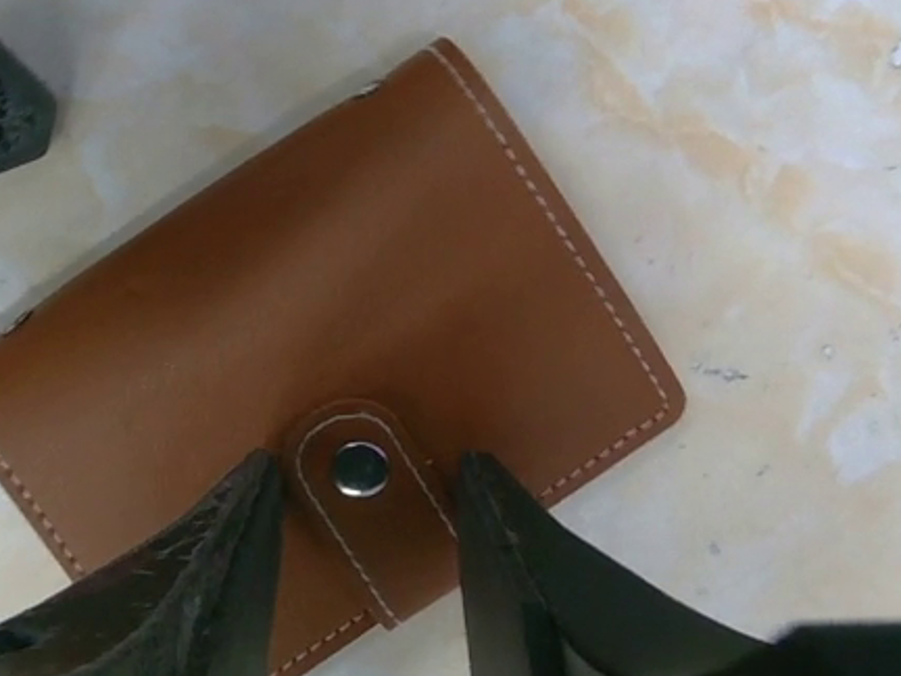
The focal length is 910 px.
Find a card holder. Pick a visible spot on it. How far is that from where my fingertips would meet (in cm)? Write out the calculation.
Where the fingertips would meet: at (370, 462), depth ≈ 14.9 cm
Card holder: at (366, 309), depth ≈ 15.1 cm
Ahead = object depth - fingertip depth = 15.1 - 14.9 = 0.2 cm
Right of the fingertips ≈ -0.1 cm
Down from the fingertips ≈ -2.5 cm
Total distance = sqrt(ahead^2 + right^2 + down^2) = sqrt(0.2^2 + (-0.1)^2 + (-2.5)^2) = 2.5 cm
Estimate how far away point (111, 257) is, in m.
0.154
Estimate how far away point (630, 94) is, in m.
0.167
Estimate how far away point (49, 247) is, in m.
0.164
